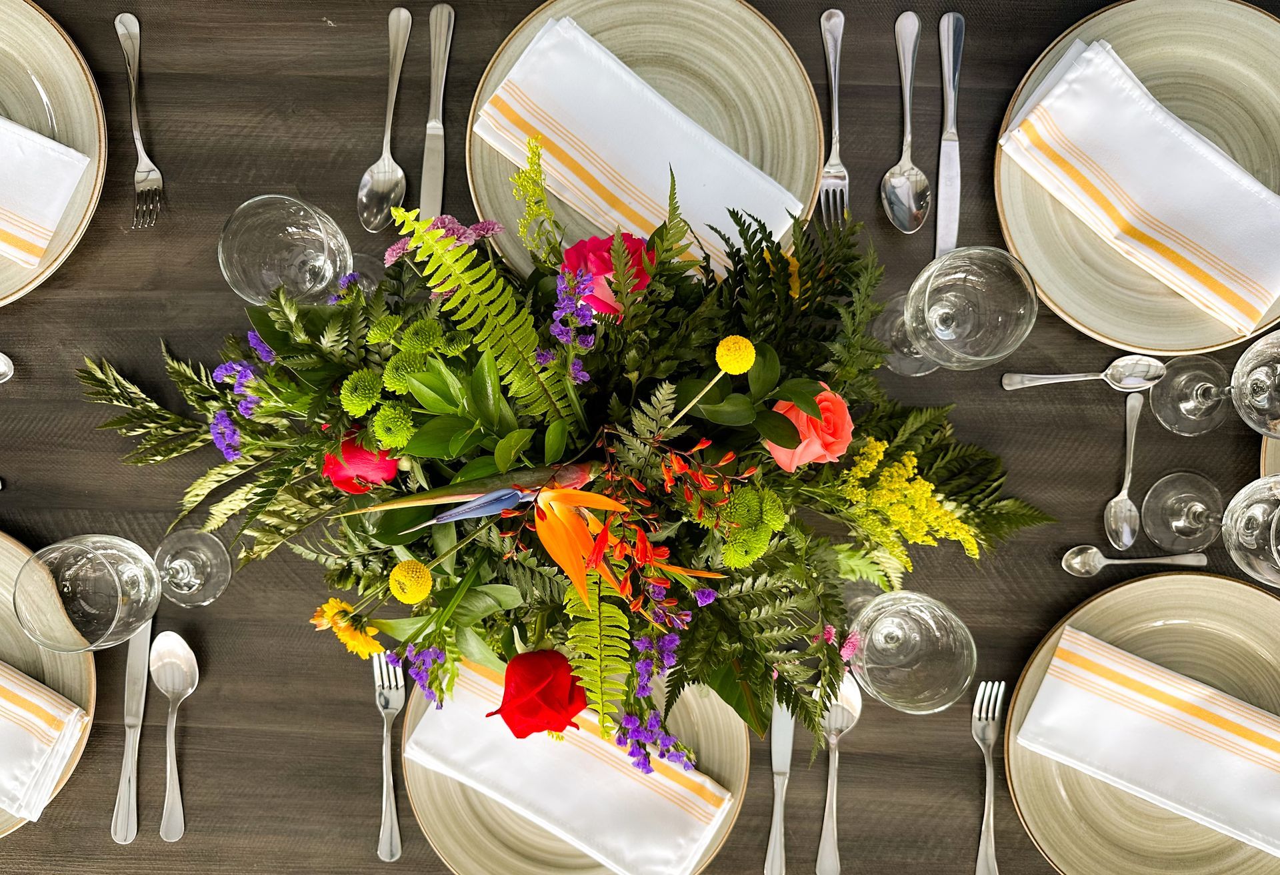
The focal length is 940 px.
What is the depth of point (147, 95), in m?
0.822
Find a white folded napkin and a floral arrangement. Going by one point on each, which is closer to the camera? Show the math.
White folded napkin: at (624, 144), depth ≈ 76.2 cm
Floral arrangement: at (579, 465), depth ≈ 56.5 cm
Compare the depths: 56.5 < 76.2
Closer: floral arrangement
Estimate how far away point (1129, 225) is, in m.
0.757
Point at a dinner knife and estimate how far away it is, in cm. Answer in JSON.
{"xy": [949, 135], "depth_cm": 79.1}
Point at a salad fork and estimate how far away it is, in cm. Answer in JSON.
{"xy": [833, 165], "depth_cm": 79.0}
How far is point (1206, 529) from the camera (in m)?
0.791
